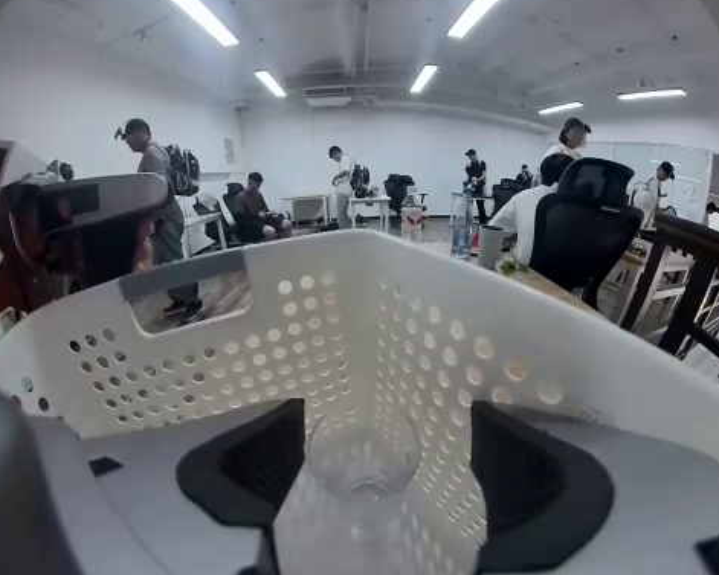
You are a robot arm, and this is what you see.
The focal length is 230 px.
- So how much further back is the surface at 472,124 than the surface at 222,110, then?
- ~65 centimeters
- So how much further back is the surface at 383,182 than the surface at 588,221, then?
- ~466 centimeters
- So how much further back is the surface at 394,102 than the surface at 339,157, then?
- ~109 centimeters
